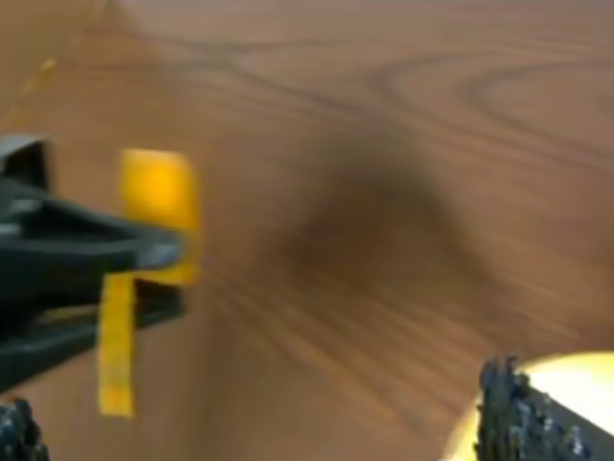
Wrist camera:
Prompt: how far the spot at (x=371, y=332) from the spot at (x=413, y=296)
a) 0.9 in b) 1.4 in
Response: b) 1.4 in

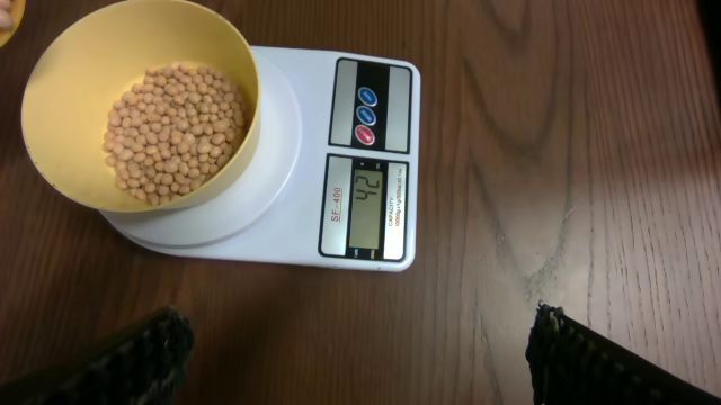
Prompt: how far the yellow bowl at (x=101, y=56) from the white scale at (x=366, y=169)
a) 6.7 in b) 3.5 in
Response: a) 6.7 in

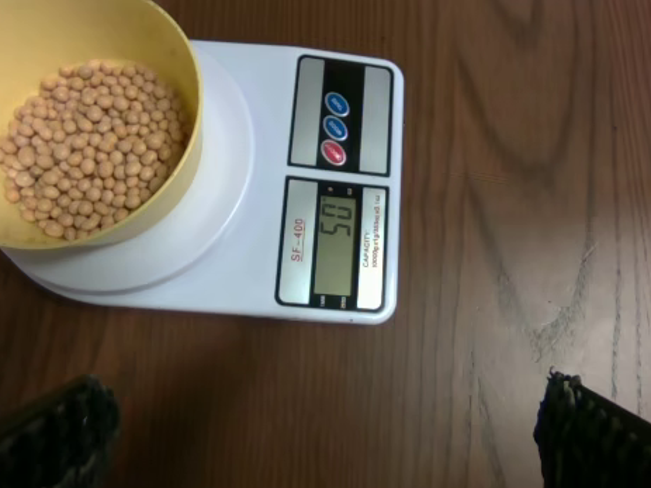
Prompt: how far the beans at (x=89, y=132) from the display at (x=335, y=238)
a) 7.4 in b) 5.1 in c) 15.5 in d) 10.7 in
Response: b) 5.1 in

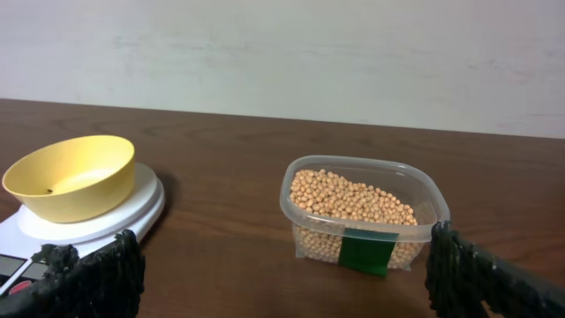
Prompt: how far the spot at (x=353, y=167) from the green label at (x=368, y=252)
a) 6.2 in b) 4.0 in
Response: b) 4.0 in

